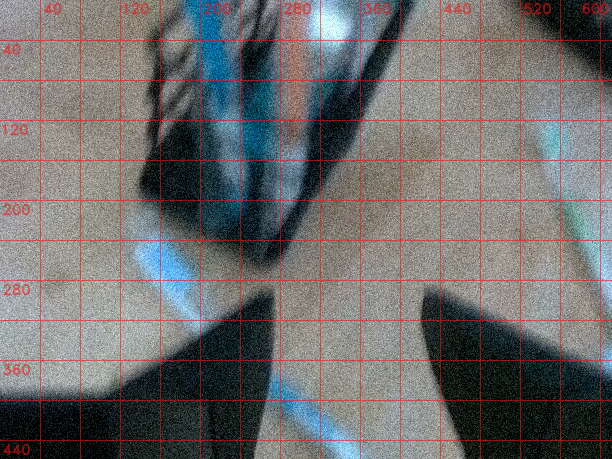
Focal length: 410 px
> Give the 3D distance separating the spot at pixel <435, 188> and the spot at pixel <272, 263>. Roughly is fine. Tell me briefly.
5 inches or so.
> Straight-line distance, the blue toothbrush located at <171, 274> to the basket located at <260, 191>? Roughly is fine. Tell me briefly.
Close to 2 inches.
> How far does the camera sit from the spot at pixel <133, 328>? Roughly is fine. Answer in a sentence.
It's roughly 7 inches from the lens.
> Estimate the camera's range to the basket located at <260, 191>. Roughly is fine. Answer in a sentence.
The basket located at <260, 191> sits about 7 inches away.
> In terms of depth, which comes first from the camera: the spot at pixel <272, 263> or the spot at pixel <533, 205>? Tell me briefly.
Looks like the spot at pixel <272, 263>.
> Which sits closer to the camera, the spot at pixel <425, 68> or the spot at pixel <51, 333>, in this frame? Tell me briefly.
Closer: the spot at pixel <51, 333>
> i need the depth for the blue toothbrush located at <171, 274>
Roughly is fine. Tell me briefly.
Somewhere near 8 inches.
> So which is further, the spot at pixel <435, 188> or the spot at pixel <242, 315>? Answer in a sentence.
The more distant is the spot at pixel <435, 188>.
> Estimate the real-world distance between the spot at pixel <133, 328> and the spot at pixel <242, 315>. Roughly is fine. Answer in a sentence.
They're about 5 inches apart.
